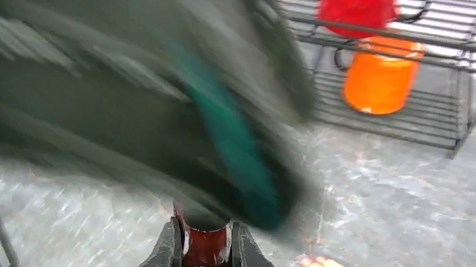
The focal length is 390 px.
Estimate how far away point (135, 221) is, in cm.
49.6
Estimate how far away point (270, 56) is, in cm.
13.4
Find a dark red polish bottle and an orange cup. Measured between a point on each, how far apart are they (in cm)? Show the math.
Dark red polish bottle: at (208, 241), depth ≈ 11.9 cm
Orange cup: at (380, 80), depth ≈ 51.7 cm
Gap across the image ≈ 26.5 cm
Depth gap = 51.7 - 11.9 = 39.8 cm
Distance = sqrt(gap across the image^2 + depth gap^2) = sqrt(26.5^2 + 39.8^2) = 47.8 cm
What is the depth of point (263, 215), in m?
0.080
